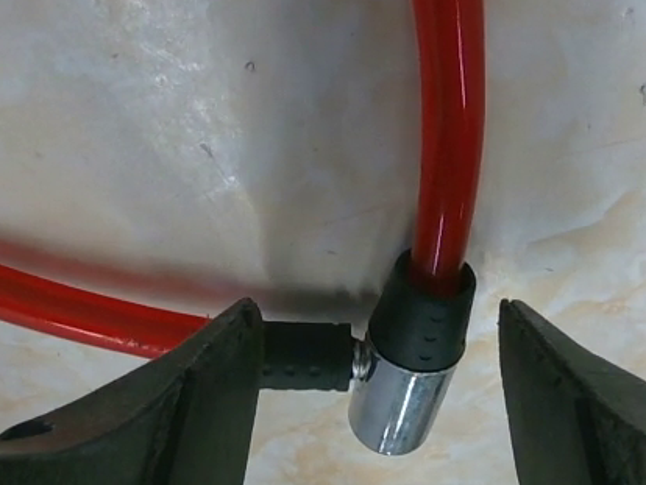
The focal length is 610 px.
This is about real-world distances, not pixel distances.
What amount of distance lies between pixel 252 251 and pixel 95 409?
71 mm

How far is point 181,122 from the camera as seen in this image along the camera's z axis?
0.131 meters

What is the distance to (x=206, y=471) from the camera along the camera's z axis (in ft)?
0.342

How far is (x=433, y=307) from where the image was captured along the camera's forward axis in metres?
0.133

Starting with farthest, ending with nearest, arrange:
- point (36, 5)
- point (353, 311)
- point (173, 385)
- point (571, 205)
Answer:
point (353, 311) → point (571, 205) → point (36, 5) → point (173, 385)

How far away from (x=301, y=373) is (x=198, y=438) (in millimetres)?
57

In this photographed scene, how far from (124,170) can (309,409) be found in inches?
3.86

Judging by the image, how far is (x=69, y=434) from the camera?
7.5 centimetres

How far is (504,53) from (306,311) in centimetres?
8.5

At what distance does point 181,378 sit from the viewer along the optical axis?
0.324ft

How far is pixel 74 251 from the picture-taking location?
0.516 ft

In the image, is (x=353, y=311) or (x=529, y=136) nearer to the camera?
(x=529, y=136)

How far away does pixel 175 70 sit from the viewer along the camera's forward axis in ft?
0.404

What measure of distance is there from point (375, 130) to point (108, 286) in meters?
0.084

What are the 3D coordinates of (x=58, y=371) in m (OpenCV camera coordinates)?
(-0.079, 0.039, 0.191)

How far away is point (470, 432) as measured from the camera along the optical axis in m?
0.201

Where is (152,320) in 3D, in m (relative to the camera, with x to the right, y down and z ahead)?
(-0.042, 0.020, 0.157)

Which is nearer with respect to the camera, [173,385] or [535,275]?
[173,385]

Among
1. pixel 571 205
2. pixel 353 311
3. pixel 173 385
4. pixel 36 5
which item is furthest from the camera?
pixel 353 311

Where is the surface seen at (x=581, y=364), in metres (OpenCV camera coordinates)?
(0.043, 0.020, 0.098)

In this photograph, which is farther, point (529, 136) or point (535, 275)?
point (535, 275)

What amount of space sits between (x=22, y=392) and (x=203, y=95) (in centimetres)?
12.7

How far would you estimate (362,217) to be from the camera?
0.144 metres
